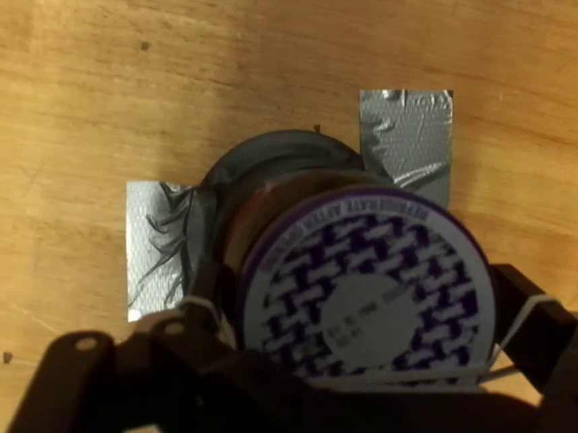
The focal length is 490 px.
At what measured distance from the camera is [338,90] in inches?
9.84

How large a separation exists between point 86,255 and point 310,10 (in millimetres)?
167

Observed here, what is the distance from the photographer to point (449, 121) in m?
0.260

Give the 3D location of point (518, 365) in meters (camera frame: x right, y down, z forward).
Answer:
(0.064, 0.042, 0.142)

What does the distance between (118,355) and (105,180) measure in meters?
0.151

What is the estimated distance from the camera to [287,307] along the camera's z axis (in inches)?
5.34

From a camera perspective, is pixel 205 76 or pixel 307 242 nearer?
pixel 307 242

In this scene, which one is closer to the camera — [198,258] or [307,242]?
[307,242]

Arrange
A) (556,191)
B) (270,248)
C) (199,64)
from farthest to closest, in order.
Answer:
(556,191) > (199,64) > (270,248)

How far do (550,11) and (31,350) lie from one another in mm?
319

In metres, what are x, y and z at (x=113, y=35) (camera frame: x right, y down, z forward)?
(-0.085, -0.088, 0.232)

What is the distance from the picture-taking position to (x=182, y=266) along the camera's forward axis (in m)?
0.253

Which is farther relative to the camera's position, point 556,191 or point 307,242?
point 556,191

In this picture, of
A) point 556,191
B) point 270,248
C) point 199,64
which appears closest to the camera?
point 270,248

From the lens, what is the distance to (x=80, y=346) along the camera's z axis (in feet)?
0.338

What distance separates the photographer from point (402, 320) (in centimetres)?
14.1

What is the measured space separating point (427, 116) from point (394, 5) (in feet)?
0.190

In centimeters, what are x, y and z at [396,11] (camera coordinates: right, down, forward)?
(5.3, -10.2, 24.8)

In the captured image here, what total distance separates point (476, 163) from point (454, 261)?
0.464 ft

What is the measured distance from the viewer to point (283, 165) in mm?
232

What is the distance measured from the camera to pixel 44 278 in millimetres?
246

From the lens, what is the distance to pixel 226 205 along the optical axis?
0.767 feet

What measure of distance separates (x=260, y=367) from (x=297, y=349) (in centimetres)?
4.5
